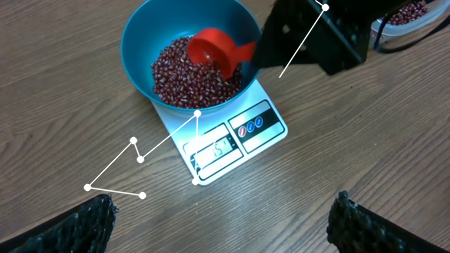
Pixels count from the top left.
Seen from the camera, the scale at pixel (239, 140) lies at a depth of 32.4 centimetres.
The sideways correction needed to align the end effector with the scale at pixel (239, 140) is 1.9 centimetres to the right.
